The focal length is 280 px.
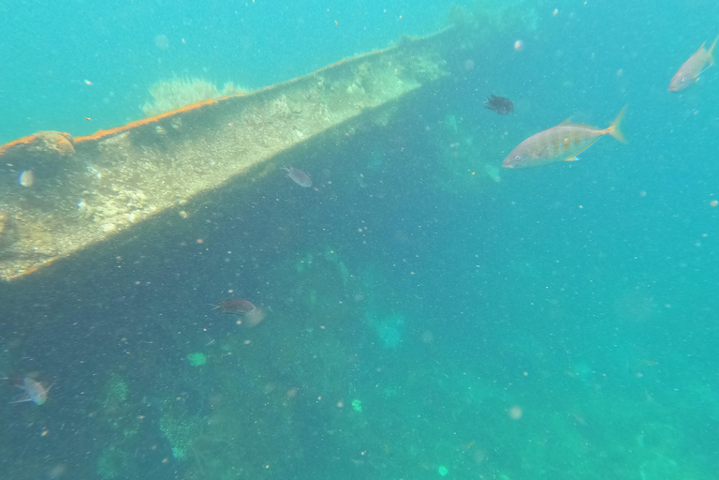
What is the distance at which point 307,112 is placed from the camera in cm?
569

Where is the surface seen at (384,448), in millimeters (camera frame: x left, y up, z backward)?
(-558, -4687, -6281)

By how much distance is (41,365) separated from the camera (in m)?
3.71

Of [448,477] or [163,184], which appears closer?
[163,184]

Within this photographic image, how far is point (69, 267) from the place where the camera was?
145 inches

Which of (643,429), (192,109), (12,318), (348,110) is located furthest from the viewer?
(643,429)

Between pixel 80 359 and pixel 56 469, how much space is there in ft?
5.02

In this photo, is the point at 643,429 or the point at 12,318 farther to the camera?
the point at 643,429

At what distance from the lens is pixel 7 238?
326cm

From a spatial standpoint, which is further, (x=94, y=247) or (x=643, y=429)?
(x=643, y=429)

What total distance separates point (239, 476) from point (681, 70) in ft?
36.7

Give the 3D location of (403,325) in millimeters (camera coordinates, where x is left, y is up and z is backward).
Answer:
(-1217, -2344, -7641)

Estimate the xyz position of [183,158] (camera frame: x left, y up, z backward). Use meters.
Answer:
(2.79, 1.28, -4.41)

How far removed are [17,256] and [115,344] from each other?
5.66 feet

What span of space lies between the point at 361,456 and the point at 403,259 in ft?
15.4

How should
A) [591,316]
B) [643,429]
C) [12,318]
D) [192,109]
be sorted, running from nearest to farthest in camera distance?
[12,318]
[192,109]
[643,429]
[591,316]

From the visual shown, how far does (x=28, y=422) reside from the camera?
3.70 metres

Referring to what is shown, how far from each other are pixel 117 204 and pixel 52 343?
203 centimetres

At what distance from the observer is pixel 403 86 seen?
285 inches

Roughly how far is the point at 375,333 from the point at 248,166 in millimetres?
4946

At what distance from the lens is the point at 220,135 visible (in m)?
4.76

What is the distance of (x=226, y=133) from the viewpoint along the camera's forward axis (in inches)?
190

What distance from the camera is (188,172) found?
4.42 meters
